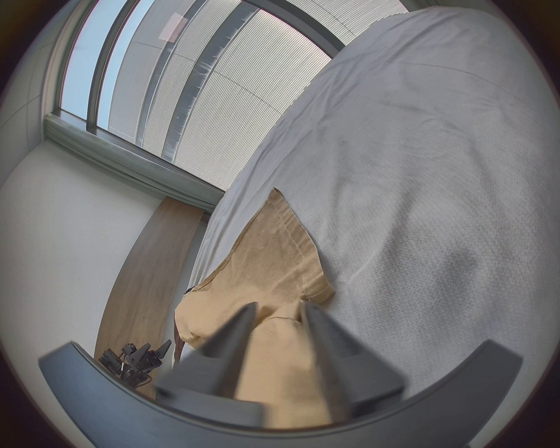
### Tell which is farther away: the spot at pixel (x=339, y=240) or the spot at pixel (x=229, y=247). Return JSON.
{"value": "spot at pixel (x=229, y=247)"}

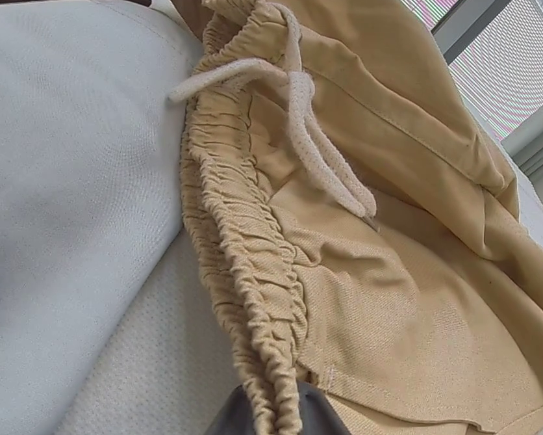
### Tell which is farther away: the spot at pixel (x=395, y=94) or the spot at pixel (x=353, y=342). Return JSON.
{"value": "spot at pixel (x=395, y=94)"}

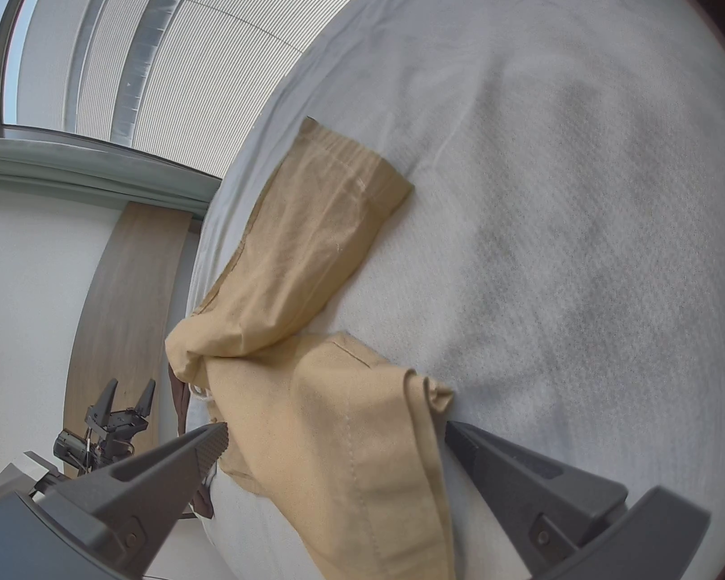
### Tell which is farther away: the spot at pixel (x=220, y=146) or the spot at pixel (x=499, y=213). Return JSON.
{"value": "spot at pixel (x=220, y=146)"}

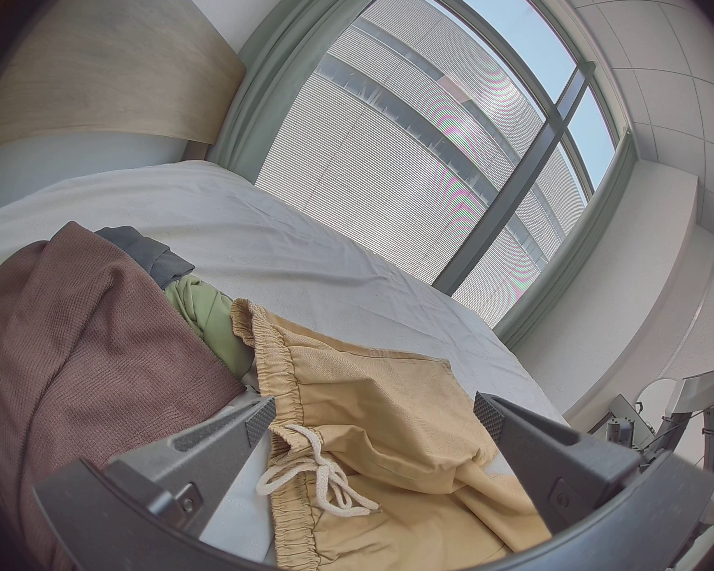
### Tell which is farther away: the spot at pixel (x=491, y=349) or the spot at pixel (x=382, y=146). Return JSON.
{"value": "spot at pixel (x=382, y=146)"}

